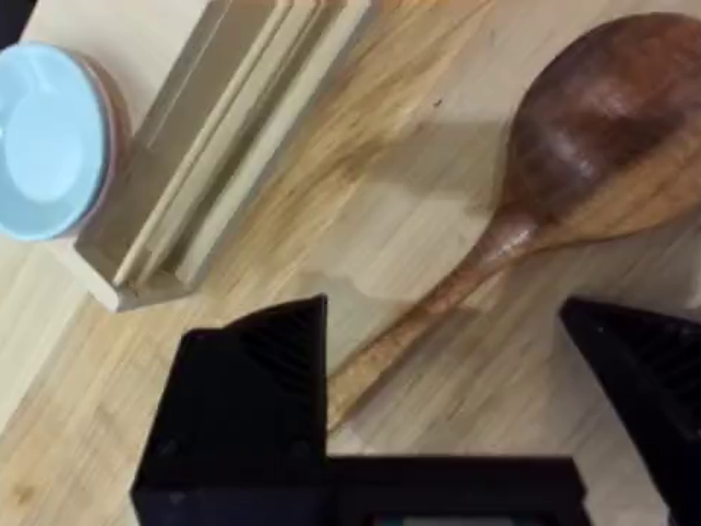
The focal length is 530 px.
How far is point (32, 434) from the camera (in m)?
0.324
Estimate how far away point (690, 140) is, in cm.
18.0
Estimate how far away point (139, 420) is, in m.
0.293
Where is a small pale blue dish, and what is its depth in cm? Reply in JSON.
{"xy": [35, 130], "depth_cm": 22.0}
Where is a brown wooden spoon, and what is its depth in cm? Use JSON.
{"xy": [636, 117], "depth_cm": 18.4}
